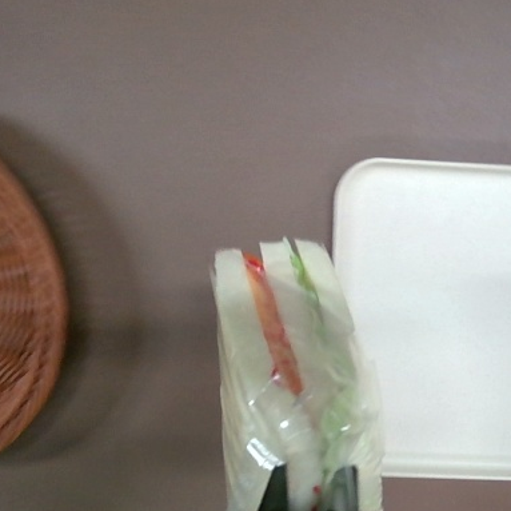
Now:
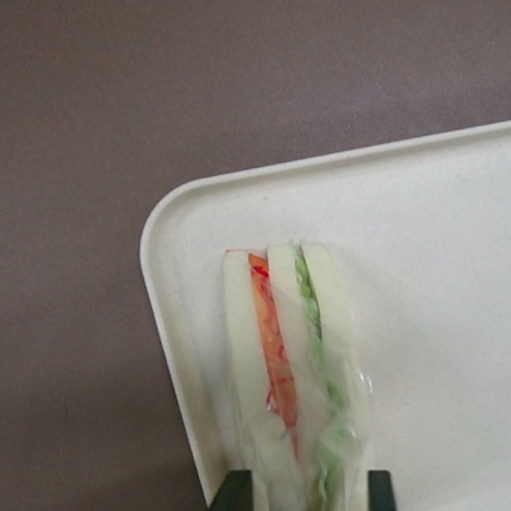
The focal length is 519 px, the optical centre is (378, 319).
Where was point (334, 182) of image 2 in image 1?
[452, 178]
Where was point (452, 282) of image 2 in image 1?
[503, 253]
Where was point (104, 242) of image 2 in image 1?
[315, 178]
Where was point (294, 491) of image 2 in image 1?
moved
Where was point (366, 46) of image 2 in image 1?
[492, 104]
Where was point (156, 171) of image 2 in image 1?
[355, 146]
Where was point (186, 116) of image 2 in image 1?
[380, 119]
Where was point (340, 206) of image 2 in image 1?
[452, 192]
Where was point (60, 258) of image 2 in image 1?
[289, 181]
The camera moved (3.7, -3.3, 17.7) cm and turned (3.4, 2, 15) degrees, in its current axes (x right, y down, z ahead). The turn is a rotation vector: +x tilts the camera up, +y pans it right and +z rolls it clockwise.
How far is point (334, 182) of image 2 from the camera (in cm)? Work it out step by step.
Match in image 1: (452, 178)
Lens distortion: small
With the camera's turn undone = (452, 178) rotated by (-3.4, -2, -15) degrees = (399, 199)
Disparity in x = 399 − 334 = 65 px
Pixels from centre = 399 − 378 = 21 px
Depth = (focal length × move right − pixels from centre × move ahead) ÷ disparity = (519 × 3.7 − 21 × 17.7) ÷ 65 = (1920.3 − 371.7) ÷ 65 = 1548.6 ÷ 65 = 23.8 cm
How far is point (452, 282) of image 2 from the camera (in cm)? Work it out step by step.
Match in image 1: (503, 253)
Lens distortion: small
With the camera's turn undone = (503, 253) rotated by (-3.4, -2, -15) degrees = (466, 257)
Disparity in y = 257 − 282 = -25 px
Pixels from centre = 257 − 319 = -62 px
Depth = (focal length × move down − pixels from centre × move ahead) ÷ disparity = (519 × (-3.3) − (-62) × 17.7) ÷ (-25) = (-1712.7 − (-1097.4)) ÷ (-25) = -615.3 ÷ (-25) = 24.6 cm
